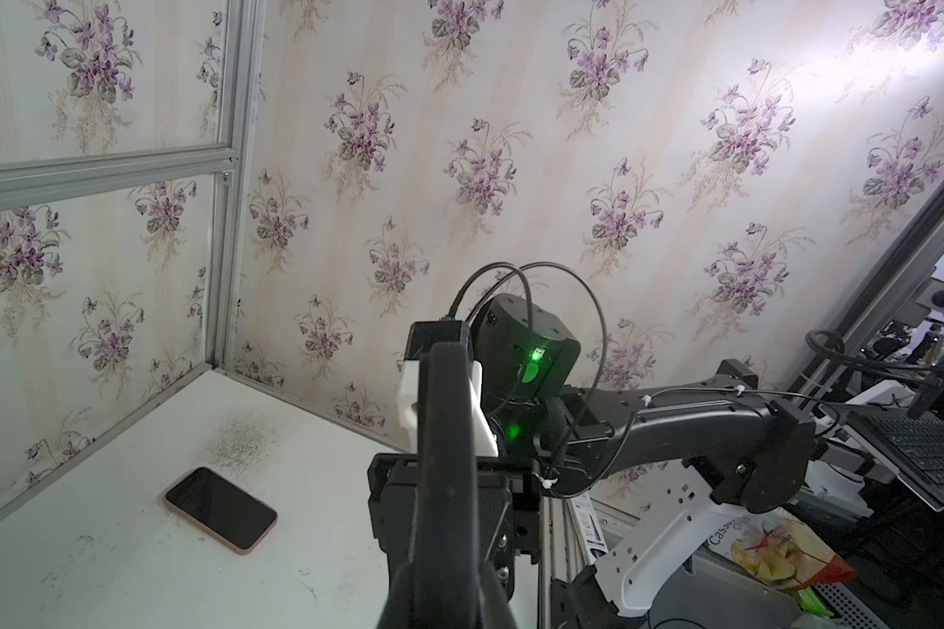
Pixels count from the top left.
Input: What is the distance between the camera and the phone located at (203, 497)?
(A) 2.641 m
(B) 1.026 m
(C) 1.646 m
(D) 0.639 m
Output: (D) 0.639 m
